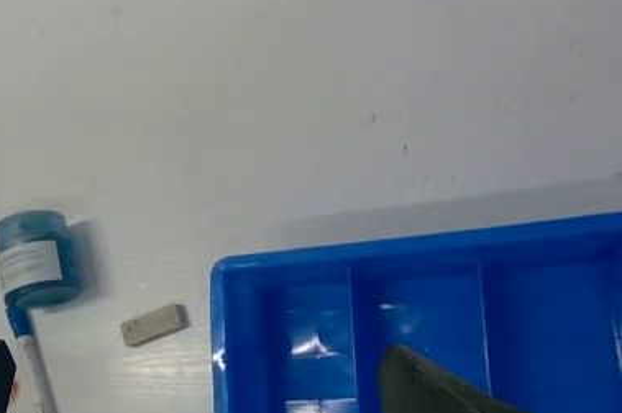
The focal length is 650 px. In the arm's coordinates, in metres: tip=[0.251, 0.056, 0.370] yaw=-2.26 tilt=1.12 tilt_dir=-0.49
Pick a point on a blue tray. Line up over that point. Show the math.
Blue tray: pixel (586, 322)
Going straight down, the gripper lands at: (390, 396)
Error right in the picture ≈ 0.131 m
Error up in the picture ≈ 0.048 m
Picture right, in the arm's axes = (cos(yaw), sin(yaw)) = (cos(-2.26), sin(-2.26)) = (-0.636, -0.772)
Picture up, in the arm's axes = (-sin(yaw), cos(yaw)) = (0.772, -0.636)
Move = error right × picture right + error up × picture up = 0.131 × (-0.636, -0.772) + 0.048 × (0.772, -0.636) = (-0.046, -0.132) m
New position = tip + move = (0.251, 0.056) + (-0.046, -0.132) = (0.205, -0.076) m
Distance to move = √((-0.046)² + (-0.132)²) = 0.140 m
Lined up before moving (within 0.02 m)? 0.140 ≥ 0.02, so no
